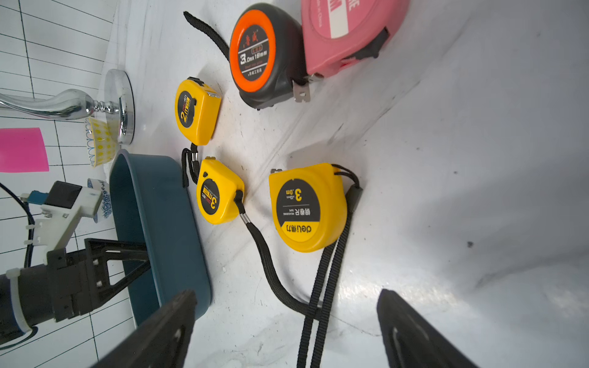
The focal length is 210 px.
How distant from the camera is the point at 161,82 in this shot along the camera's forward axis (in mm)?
322

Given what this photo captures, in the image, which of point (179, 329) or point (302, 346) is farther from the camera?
point (302, 346)

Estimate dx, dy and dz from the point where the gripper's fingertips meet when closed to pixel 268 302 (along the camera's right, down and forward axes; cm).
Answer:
(-1.8, 6.1, 11.3)

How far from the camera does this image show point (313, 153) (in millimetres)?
157

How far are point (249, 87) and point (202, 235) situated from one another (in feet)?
0.69

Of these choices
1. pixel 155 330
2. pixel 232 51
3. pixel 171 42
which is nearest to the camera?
pixel 155 330

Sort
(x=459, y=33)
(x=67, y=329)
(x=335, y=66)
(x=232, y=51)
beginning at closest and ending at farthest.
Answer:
1. (x=459, y=33)
2. (x=335, y=66)
3. (x=232, y=51)
4. (x=67, y=329)

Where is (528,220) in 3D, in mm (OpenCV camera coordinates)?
(105, 15, 90)

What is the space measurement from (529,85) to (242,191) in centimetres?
19.1

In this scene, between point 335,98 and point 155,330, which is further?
point 335,98

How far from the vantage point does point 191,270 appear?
264mm

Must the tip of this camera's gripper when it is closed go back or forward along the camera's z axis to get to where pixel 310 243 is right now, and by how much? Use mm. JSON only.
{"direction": "forward", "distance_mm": 36}

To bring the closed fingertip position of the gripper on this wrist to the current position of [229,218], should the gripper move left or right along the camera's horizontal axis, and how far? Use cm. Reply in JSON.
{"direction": "left", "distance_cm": 5.9}

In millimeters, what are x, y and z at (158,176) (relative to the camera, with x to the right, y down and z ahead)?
(-166, -10, 267)

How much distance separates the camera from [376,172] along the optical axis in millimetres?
128

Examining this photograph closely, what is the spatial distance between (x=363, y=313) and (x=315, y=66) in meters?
0.16

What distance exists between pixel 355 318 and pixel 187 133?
0.23 m

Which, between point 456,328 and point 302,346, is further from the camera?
point 302,346

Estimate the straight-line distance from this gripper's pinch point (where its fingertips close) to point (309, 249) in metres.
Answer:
0.04

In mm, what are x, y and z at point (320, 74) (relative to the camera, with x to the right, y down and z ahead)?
(22, -66, 132)

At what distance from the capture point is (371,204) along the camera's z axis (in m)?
0.13

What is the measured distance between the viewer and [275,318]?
8.06 inches

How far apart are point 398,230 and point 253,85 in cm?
12.7

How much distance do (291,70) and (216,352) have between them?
0.35 metres

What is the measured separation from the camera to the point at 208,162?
21.7 centimetres

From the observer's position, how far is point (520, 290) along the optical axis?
0.09 metres

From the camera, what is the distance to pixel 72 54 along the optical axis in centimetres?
53.1
